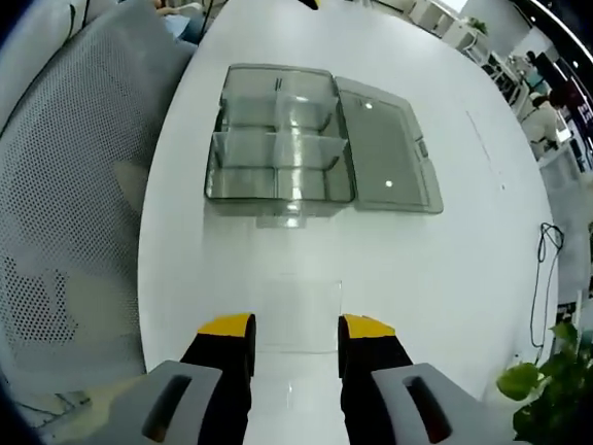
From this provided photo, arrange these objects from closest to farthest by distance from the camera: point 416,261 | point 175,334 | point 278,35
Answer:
point 175,334, point 416,261, point 278,35

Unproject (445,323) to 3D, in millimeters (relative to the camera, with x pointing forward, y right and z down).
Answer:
(198, 180, 125)

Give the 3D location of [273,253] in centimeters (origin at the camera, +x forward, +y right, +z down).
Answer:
(18.8, -2.0, 2.7)

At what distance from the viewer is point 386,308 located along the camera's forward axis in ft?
0.630

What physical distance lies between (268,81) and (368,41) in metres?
0.320

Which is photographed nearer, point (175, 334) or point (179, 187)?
point (175, 334)

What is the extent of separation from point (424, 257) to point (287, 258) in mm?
155

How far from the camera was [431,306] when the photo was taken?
0.201 m

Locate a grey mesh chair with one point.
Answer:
(61,225)

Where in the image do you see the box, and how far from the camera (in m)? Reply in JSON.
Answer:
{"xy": [277, 153], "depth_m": 0.199}

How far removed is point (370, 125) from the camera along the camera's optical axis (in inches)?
8.46

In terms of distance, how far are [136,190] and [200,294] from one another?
0.429 feet

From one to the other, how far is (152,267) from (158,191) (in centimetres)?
7.4

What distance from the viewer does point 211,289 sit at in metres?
0.170

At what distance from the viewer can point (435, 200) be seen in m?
0.202

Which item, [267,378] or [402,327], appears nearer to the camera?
[267,378]

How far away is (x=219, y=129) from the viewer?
16.8cm

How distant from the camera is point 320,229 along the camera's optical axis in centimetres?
20.1

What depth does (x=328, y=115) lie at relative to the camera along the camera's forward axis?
0.206 metres
